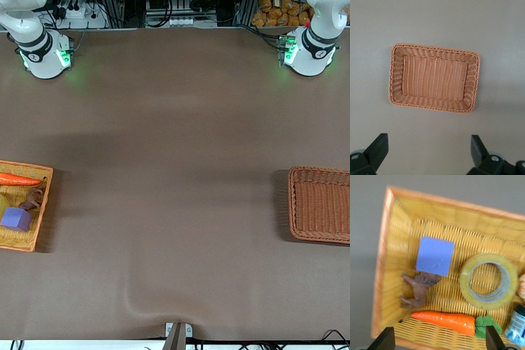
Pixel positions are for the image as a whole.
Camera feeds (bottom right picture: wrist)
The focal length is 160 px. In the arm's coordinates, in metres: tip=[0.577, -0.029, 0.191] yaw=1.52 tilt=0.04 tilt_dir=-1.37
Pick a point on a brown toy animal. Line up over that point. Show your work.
Brown toy animal: pixel (418, 289)
Spot straight below the gripper: (448, 287)
Gap right in the picture: about -0.062 m
Gap up in the picture: about 0.004 m
Picture right, in the arm's axes = (cos(yaw), sin(yaw)) = (cos(1.52), sin(1.52)) = (0.051, 0.999)
Picture up, in the arm's axes = (-sin(yaw), cos(yaw)) = (-0.999, 0.051)
Move = gap right * picture right + gap up * picture up = -0.062 * (0.051, 0.999) + 0.004 * (-0.999, 0.051) = (-0.007, -0.062) m
Goal = tip + move = (0.577, -0.029) + (-0.007, -0.062) = (0.570, -0.091) m
Distance to move = sqrt((-0.007)^2 + (-0.062)^2) = 0.062 m
Already lined up (within 0.02 m)? 0.062 >= 0.02, so no
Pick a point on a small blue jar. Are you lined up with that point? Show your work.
Small blue jar: pixel (521, 324)
Spot straight below the gripper: (448, 287)
Gap right in the picture: about 0.150 m
Gap up in the picture: about -0.067 m
Picture right, in the arm's axes = (cos(yaw), sin(yaw)) = (cos(1.52), sin(1.52)) = (0.051, 0.999)
Picture up, in the arm's axes = (-sin(yaw), cos(yaw)) = (-0.999, 0.051)
Move = gap right * picture right + gap up * picture up = 0.150 * (0.051, 0.999) + (-0.067) * (-0.999, 0.051) = (0.075, 0.146) m
Goal = tip + move = (0.577, -0.029) + (0.075, 0.146) = (0.652, 0.117) m
Distance to move = sqrt(0.075^2 + 0.146^2) = 0.164 m
Lined up (within 0.02 m)? 0.164 >= 0.02, so no
